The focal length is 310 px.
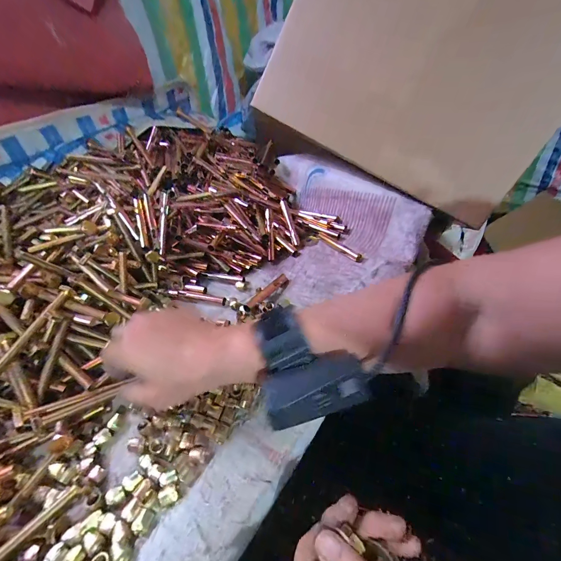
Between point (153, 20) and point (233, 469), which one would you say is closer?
point (233, 469)

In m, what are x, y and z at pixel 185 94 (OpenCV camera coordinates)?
(-0.211, -0.413, 0.687)

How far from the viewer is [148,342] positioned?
243 millimetres

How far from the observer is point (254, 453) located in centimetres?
25.3

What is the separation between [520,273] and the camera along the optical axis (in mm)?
216

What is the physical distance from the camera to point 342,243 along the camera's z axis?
18.55 inches

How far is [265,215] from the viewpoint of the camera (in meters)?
0.484

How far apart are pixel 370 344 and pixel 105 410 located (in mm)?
258

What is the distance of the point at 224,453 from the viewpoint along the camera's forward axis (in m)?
0.253

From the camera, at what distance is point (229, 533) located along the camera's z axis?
0.218 m

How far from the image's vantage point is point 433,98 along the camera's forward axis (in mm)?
299

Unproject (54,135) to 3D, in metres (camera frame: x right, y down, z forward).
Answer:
(-0.398, -0.256, 0.546)

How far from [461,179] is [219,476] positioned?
18.20 inches

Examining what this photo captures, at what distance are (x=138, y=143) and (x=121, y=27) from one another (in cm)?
18.5

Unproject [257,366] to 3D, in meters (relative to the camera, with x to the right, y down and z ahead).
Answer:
(-0.017, 0.065, 0.236)

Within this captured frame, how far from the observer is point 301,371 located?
217mm

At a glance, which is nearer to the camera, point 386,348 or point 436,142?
point 386,348

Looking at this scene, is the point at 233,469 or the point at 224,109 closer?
the point at 233,469

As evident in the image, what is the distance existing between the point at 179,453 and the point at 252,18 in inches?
40.05

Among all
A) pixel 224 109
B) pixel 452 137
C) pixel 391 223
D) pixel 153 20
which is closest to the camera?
pixel 452 137

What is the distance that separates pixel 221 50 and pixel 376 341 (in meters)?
0.817

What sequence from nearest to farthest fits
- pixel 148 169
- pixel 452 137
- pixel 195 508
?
pixel 195 508, pixel 452 137, pixel 148 169

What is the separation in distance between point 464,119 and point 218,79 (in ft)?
2.075
